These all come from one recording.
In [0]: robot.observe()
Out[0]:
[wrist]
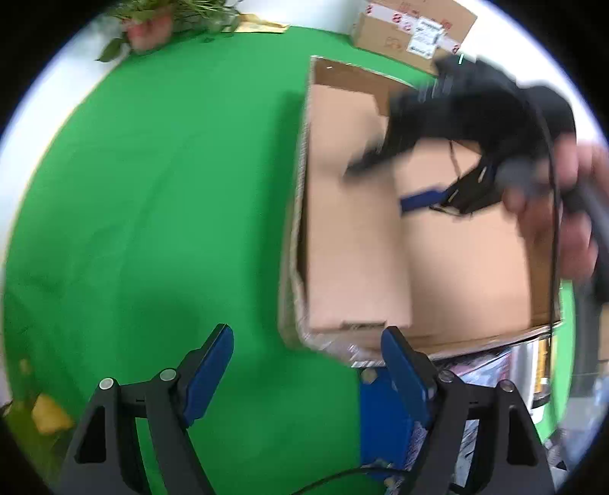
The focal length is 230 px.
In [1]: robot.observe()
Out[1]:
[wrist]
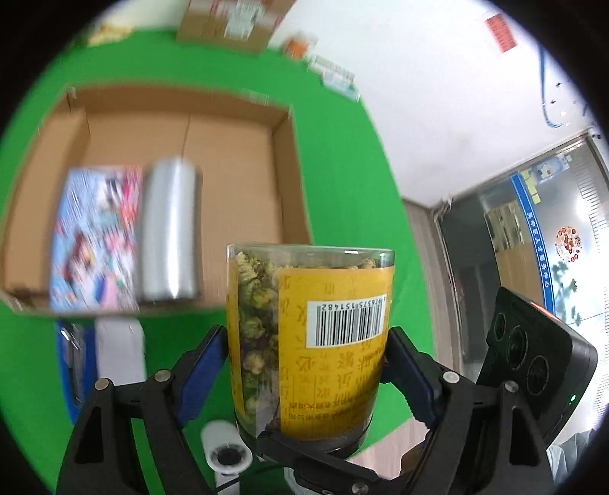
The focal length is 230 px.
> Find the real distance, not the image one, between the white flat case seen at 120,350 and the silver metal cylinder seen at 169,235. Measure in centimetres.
About 14.5 cm
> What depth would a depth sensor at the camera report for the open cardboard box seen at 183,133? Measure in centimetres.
About 29.8 cm
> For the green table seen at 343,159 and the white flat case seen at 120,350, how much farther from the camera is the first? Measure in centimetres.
About 31.7 cm
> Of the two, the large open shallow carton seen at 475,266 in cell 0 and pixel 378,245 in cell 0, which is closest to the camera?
Pixel 378,245 in cell 0
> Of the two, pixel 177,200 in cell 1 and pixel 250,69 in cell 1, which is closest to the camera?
Pixel 177,200 in cell 1
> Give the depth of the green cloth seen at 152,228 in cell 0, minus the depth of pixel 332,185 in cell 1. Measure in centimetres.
-24.6 cm
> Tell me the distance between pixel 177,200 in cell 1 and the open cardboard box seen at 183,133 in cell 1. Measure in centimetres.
About 18.7 cm
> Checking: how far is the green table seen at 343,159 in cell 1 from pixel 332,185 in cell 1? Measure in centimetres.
About 9.9 cm
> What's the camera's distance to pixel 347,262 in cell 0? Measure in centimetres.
About 17.1 cm
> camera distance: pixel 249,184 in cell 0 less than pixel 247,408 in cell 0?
No
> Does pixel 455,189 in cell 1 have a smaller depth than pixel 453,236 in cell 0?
No
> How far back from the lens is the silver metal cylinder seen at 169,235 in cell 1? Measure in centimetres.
About 19.9 cm
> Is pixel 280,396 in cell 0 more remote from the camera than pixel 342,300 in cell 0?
Yes
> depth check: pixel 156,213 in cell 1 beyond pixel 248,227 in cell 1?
No
